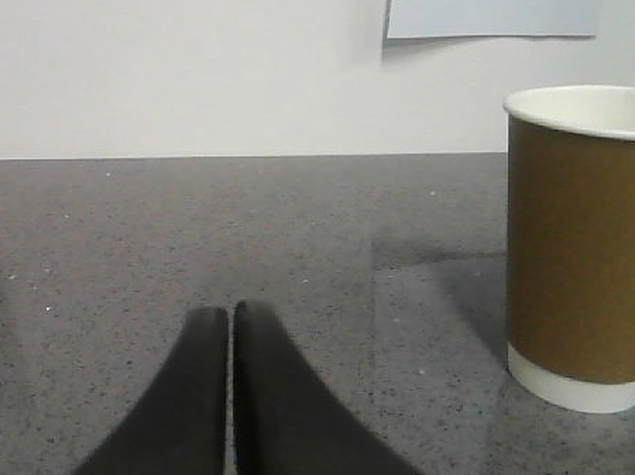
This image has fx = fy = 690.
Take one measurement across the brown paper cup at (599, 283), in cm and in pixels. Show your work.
True size ~ 15.1 cm
Edge pixels: (599, 86), (599, 412)
Size in pixels = 412 - 86 = 326 px
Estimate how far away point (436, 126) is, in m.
0.69
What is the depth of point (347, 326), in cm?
37.9
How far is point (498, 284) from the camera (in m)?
0.43
